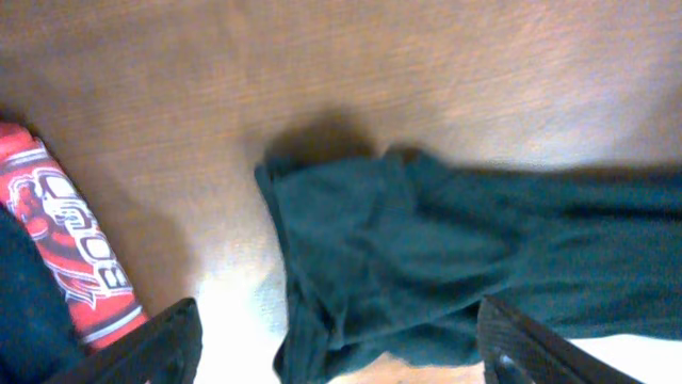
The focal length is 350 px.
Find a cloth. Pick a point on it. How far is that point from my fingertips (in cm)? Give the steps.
Where the fingertips would meet: at (338, 315), depth ≈ 9.5 cm
Cloth: at (416, 236), depth ≈ 20.9 cm
Forward = object depth - fingertip depth = 20.9 - 9.5 = 11.4 cm
Right of the fingertips ≈ 4.6 cm
Down from the fingertips ≈ -0.7 cm
Distance = √(forward² + right² + down²) = √(11.4² + 4.6² + (-0.7)²) = 12.3 cm
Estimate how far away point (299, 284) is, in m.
0.22
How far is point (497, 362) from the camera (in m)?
0.09
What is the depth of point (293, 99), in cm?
21.5
